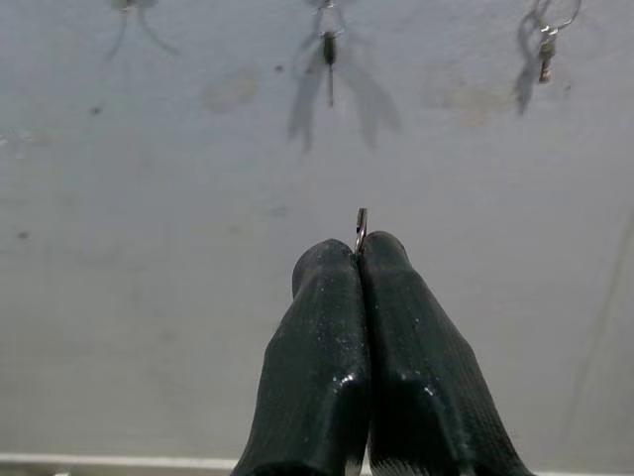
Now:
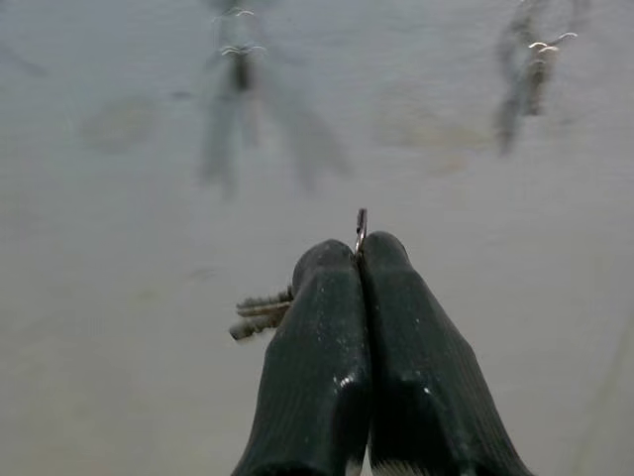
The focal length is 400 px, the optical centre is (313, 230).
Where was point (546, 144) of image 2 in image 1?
[554, 106]
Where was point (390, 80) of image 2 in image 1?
[435, 57]
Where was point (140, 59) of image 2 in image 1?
[252, 42]
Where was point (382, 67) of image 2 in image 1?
[430, 47]
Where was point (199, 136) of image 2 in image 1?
[289, 100]
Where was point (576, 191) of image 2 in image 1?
[578, 145]
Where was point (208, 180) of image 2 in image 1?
[293, 135]
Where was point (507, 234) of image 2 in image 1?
[523, 180]
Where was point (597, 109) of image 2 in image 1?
[593, 78]
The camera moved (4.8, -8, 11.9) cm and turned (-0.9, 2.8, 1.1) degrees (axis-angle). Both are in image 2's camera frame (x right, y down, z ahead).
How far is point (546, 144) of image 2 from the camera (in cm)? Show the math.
Match in image 1: (554, 106)
Lens distortion: small
With the camera's turn undone = (554, 106) rotated by (0.9, -2.8, -1.1) degrees = (527, 98)
Shift in y = 98 - 144 = -46 px
Pixels from centre = 98 - 230 = -132 px
Depth = (focal length * move down - pixels from centre * move ahead) / shift = (400 * (-8) - (-132) * 11.9) / (-46) = (-3200 - (-1570.8)) / (-46) = -1629.2 / (-46) = 35.4 cm
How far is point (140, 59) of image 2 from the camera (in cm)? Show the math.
Match in image 1: (252, 42)
Lens distortion: small
With the camera's turn undone = (252, 42) rotated by (0.9, -2.8, -1.1) degrees = (228, 34)
Shift in x = 228 - 140 = 88 px
Pixels from centre = 228 - 313 = -85 px
Depth = (focal length * move right - pixels from centre * move ahead) / shift = (400 * 4.8 - (-85) * 11.9) / 88 = (1920 - (-1011.5)) / 88 = 2931.5 / 88 = 33.3 cm
